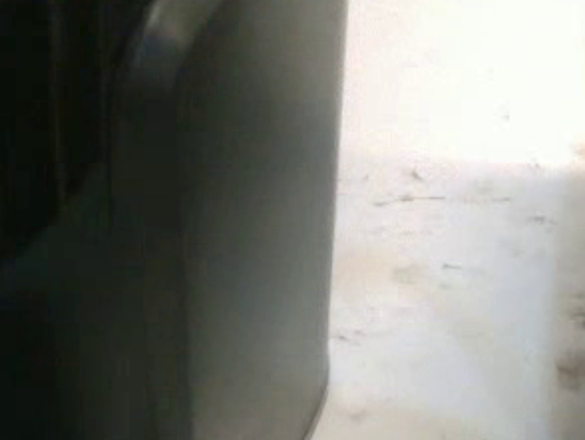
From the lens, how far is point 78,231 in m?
0.198

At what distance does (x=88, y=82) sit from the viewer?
0.171 meters

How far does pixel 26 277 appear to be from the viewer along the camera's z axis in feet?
0.695

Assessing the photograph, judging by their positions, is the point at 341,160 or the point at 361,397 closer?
the point at 361,397

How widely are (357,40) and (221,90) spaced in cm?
28.0

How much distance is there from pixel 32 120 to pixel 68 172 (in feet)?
0.054

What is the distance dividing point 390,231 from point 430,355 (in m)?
0.052

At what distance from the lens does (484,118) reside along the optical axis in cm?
44.6

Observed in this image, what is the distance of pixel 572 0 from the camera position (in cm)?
49.3

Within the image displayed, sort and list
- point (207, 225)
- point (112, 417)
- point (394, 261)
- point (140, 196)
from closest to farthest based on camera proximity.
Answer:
point (140, 196)
point (207, 225)
point (112, 417)
point (394, 261)

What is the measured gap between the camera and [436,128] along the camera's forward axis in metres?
0.441

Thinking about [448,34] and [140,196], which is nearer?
[140,196]

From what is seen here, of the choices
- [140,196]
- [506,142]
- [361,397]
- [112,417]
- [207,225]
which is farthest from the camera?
[506,142]

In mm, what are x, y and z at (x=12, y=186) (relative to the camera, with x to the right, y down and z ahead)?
(-39, -5, 168)

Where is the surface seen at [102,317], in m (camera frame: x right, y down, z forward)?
(-0.034, 0.017, 0.214)

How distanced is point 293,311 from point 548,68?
21.7 cm

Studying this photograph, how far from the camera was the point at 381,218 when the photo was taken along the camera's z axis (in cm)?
41.1

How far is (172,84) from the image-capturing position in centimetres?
17.9

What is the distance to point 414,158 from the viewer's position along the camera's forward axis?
431 millimetres

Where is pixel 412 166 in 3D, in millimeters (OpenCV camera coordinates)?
(42, -19, 428)

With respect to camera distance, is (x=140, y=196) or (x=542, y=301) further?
(x=542, y=301)

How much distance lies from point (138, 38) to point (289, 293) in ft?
0.384

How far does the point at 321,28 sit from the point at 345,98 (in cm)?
21.0
